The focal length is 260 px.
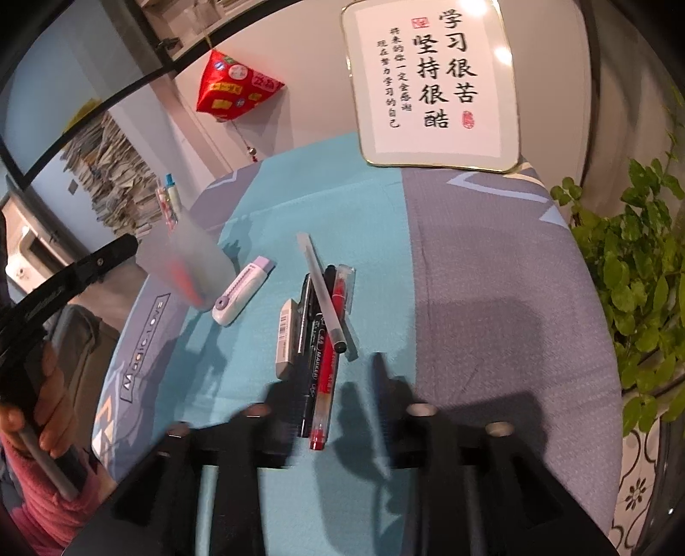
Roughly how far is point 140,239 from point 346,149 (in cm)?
144.8

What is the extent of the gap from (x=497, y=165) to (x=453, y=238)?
0.118m

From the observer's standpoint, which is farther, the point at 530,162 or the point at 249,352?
the point at 530,162

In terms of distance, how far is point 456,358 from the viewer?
5.99 inches

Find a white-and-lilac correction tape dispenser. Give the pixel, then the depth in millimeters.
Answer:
(241, 290), 238 millimeters

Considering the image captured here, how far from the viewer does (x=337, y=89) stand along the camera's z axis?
48.1 cm

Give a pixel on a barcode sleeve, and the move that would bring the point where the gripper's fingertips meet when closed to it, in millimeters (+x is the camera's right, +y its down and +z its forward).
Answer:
(287, 338), offset (-40, -2, 61)

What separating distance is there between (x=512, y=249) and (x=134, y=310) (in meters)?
0.507

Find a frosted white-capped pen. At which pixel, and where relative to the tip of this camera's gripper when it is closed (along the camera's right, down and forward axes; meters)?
[322,291], offset (-0.015, -0.037, 0.076)

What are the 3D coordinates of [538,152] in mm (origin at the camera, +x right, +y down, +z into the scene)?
(531, -375, 482)

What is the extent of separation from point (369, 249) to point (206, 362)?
0.183 metres

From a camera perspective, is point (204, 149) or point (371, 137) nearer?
point (371, 137)

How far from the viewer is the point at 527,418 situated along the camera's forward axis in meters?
0.112

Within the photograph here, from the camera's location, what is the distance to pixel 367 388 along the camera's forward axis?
0.162 meters

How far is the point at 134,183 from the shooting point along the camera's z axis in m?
0.826

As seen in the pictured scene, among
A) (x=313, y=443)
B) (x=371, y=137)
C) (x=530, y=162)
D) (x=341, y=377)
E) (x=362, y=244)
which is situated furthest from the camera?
(x=530, y=162)

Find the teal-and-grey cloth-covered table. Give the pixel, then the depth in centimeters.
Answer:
(492,264), 17.8 centimeters

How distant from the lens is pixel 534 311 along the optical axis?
0.480ft

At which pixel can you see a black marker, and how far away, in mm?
[315,355], 180 mm

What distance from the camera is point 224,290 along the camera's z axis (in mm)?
260

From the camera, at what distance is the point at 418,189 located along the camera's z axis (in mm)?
253

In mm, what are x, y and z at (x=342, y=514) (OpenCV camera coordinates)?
(1, 134, 117)
